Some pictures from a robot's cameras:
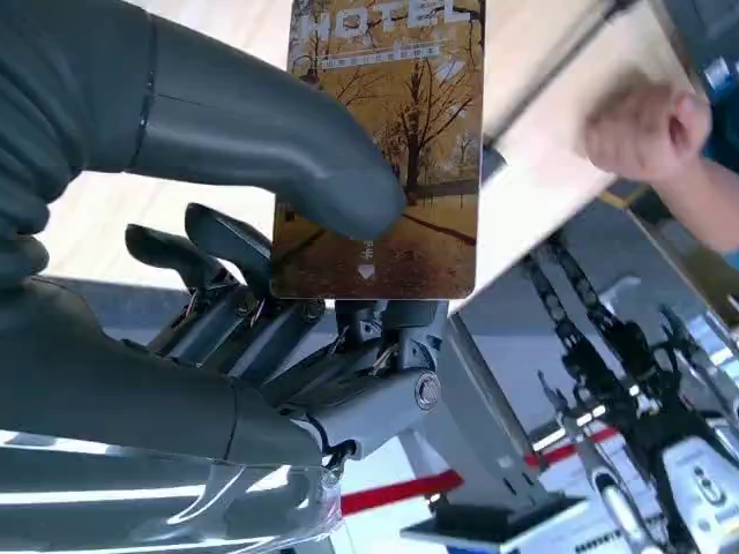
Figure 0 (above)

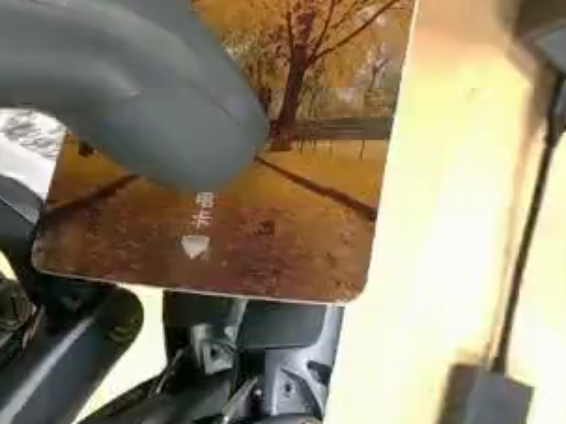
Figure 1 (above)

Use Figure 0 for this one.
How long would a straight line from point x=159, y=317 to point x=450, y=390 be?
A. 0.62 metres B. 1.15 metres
B
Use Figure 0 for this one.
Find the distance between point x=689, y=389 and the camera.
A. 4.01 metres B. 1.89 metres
B
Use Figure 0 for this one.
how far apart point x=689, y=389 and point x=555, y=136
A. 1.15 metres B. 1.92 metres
B
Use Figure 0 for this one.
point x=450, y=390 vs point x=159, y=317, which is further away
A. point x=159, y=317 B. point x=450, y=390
B
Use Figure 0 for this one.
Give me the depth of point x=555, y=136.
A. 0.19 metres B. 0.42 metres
B
